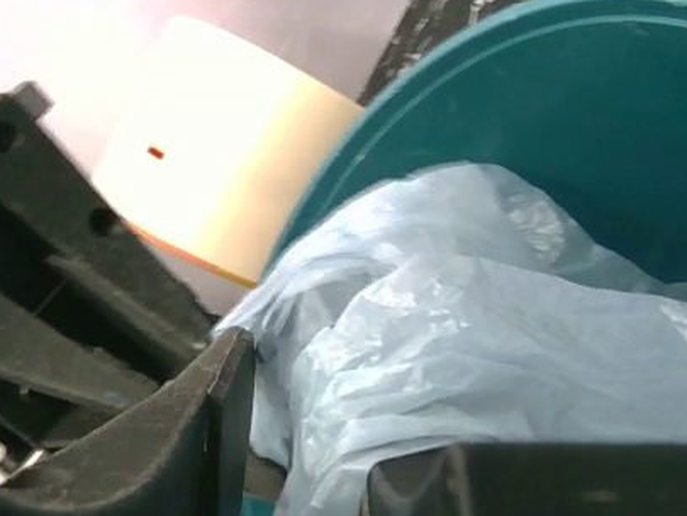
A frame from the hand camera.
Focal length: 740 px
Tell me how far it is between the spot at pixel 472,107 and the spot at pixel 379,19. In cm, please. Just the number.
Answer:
62.7
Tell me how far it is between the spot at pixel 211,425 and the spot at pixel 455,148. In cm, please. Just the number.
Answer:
21.9
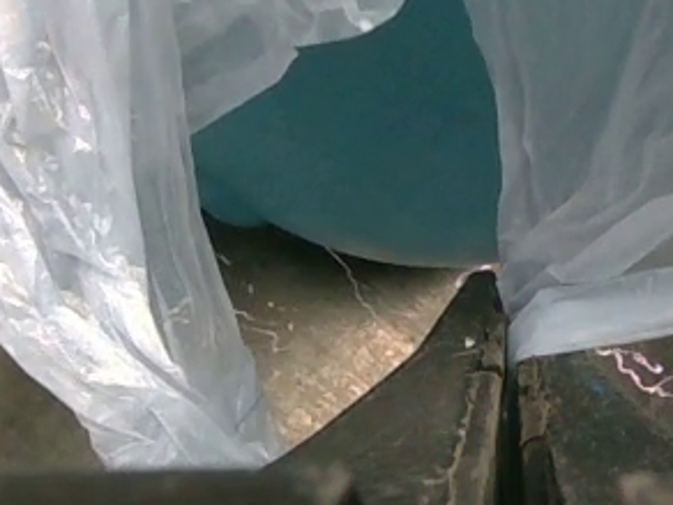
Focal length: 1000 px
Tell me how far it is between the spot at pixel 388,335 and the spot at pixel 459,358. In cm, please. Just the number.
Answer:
22.1
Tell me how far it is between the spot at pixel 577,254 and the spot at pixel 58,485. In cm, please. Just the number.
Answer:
8.3
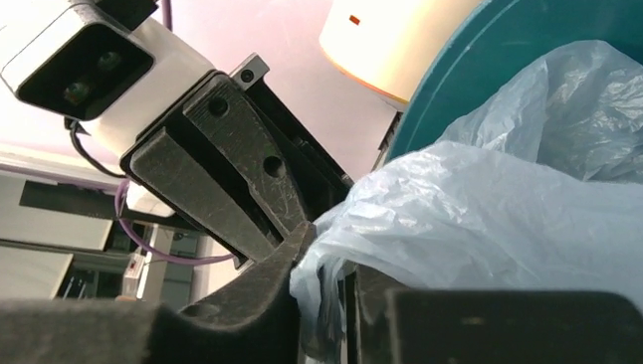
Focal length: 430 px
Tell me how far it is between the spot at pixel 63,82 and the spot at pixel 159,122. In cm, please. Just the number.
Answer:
3.6
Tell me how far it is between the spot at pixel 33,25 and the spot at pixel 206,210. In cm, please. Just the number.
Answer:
8.9
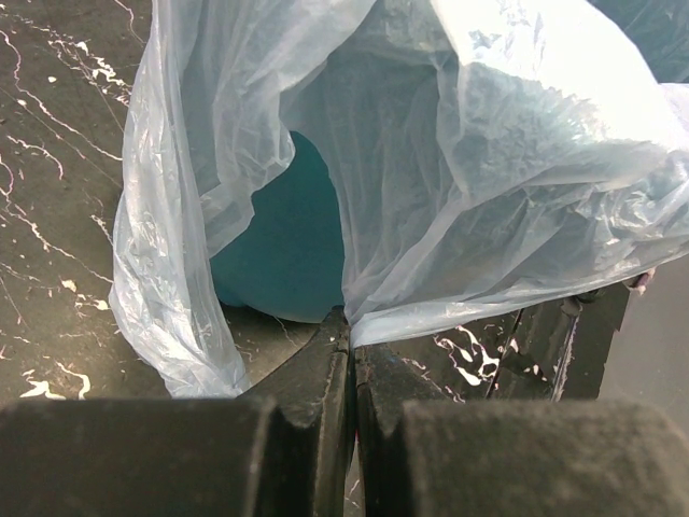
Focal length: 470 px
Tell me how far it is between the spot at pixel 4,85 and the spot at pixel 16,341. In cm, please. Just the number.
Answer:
17.0
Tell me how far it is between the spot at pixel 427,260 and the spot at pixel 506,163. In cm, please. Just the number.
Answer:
3.1
